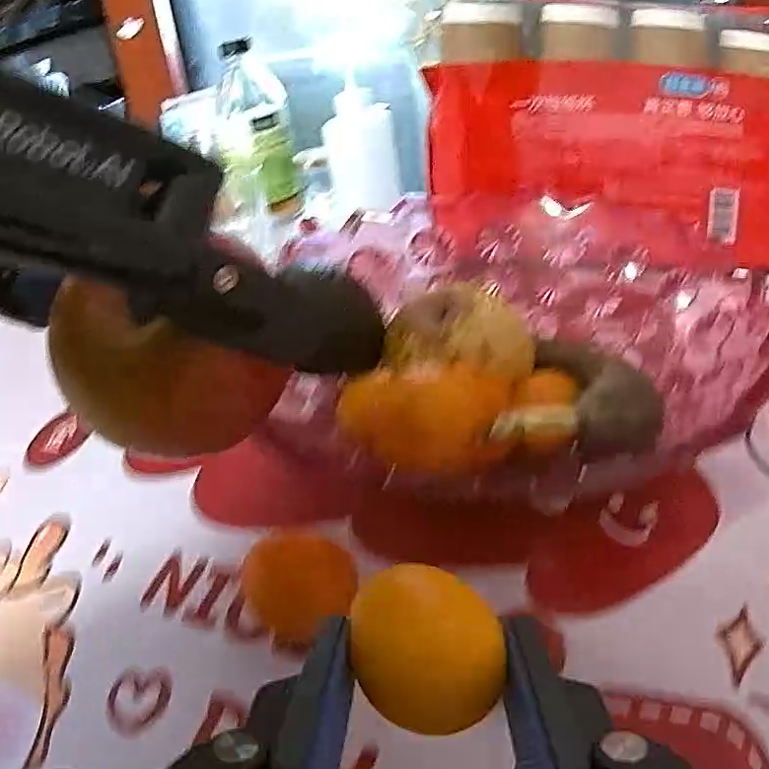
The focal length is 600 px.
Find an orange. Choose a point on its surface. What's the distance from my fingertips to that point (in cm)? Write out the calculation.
Where the fingertips would meet: at (431, 641), depth ≈ 12.9 cm
Orange: at (426, 639), depth ≈ 10.4 cm
Ahead = object depth − fingertip depth = 10.4 − 12.9 = -2.5 cm
Right of the fingertips ≈ -0.1 cm
Down from the fingertips ≈ -0.7 cm
Distance = √(ahead² + right² + down²) = √((-2.5)² + (-0.1)² + (-0.7)²) = 2.6 cm
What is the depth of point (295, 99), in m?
0.508
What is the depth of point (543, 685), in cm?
9.1
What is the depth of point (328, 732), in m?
0.090
